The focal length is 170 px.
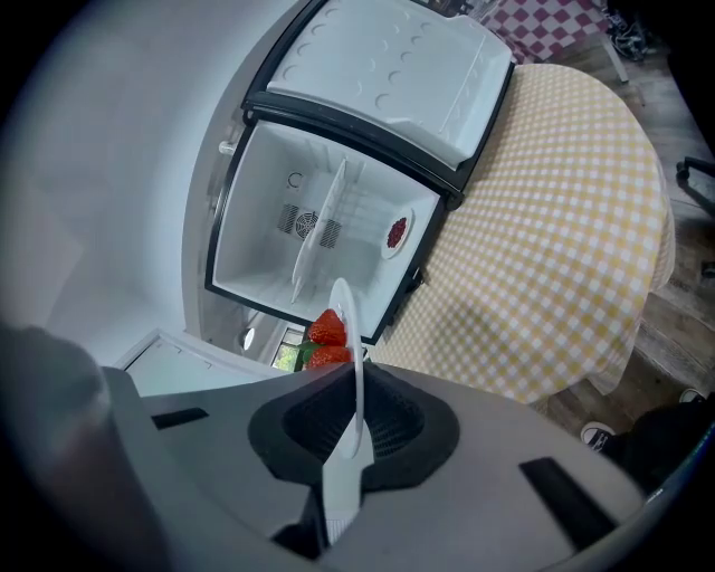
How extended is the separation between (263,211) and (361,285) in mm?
396

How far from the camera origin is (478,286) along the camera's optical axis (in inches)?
9.42

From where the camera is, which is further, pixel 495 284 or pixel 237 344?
pixel 237 344

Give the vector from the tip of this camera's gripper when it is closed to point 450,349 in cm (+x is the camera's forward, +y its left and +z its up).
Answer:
(14.9, -16.0, -5.1)

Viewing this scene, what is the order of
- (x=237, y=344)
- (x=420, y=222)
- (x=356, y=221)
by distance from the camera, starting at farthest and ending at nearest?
1. (x=237, y=344)
2. (x=356, y=221)
3. (x=420, y=222)

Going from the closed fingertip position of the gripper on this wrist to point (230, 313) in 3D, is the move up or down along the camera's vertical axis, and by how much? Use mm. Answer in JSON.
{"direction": "down", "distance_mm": 449}

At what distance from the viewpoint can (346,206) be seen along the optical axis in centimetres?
50.0

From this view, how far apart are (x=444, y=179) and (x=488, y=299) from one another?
234 mm

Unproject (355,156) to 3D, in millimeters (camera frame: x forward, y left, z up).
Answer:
(285, 8, 259)

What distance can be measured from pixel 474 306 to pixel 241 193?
1.675ft

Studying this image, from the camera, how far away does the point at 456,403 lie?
61 mm

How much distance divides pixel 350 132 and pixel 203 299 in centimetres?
323.7

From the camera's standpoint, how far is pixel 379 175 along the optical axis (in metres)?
0.329

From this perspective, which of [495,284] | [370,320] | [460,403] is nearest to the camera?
[460,403]

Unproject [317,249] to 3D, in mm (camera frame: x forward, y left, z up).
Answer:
(542, 140, 126)

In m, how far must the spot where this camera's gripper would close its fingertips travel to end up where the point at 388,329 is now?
0.383

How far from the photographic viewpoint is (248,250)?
17.19 inches

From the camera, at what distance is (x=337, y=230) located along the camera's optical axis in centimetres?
52.7

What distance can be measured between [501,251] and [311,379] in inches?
11.54

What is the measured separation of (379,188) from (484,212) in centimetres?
26.5

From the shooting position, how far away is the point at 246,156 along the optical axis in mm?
253

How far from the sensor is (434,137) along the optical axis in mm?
210

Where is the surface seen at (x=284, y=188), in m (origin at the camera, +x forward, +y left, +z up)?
(0.451, 0.233, 0.307)

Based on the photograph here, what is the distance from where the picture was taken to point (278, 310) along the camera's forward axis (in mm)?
376

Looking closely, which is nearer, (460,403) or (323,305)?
(460,403)

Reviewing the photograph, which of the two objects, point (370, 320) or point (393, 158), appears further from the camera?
point (370, 320)

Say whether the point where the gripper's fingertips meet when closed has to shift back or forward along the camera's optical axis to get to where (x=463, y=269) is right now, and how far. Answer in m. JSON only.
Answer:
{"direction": "forward", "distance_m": 0.174}
